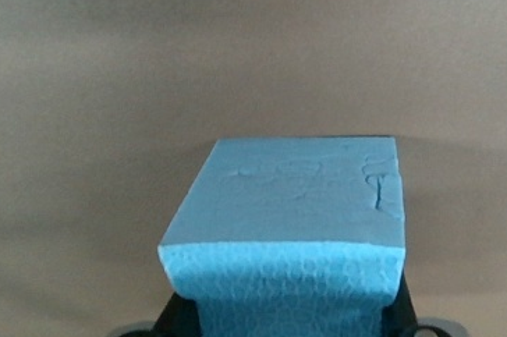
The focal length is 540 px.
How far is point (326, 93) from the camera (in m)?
0.174
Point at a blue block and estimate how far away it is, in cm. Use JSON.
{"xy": [282, 241], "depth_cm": 12.6}
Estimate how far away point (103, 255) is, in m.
0.199
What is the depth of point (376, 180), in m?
0.153
